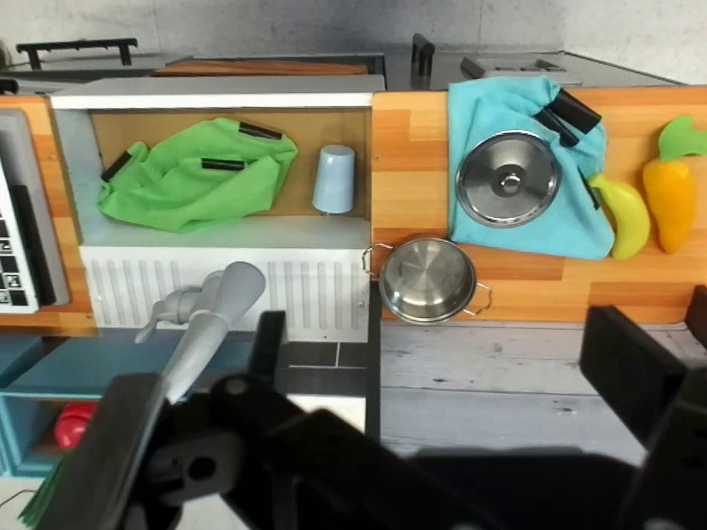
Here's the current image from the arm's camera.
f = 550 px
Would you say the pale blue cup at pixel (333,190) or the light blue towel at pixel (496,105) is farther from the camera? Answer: the pale blue cup
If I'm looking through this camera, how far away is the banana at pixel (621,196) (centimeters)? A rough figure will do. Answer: roughly 52 cm
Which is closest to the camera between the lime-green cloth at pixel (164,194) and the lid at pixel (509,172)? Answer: the lid
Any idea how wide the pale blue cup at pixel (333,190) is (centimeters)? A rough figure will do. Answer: roughly 4 cm
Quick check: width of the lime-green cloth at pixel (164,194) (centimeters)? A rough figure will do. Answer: roughly 11 cm
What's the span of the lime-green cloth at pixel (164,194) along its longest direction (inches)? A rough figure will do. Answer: roughly 10 in
